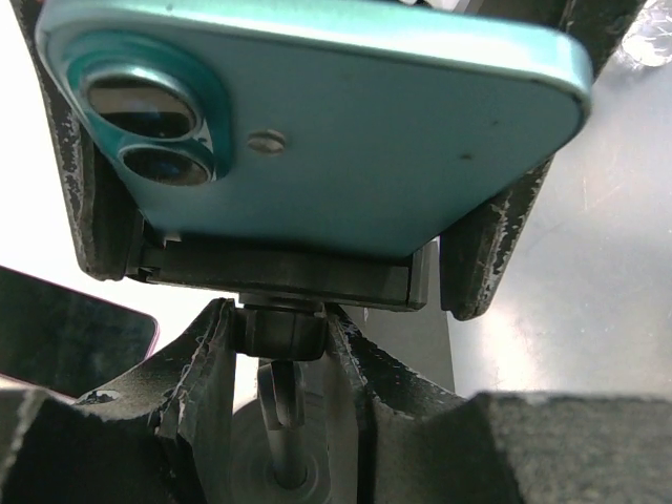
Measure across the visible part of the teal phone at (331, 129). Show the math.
True size ≈ 7.2 cm
Edge pixels: (86, 129), (580, 129)
Size in the image = 580 - 86 = 494 px
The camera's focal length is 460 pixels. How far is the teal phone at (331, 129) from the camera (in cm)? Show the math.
Distance from the camera = focal length * true size / size in the image = 460 * 7.2 / 494 = 6.7 cm
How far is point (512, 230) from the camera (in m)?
0.08
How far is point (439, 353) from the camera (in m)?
0.35
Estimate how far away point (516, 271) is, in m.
0.39
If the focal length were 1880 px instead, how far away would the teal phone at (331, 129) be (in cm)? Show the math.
Distance from the camera = focal length * true size / size in the image = 1880 * 7.2 / 494 = 27.4 cm
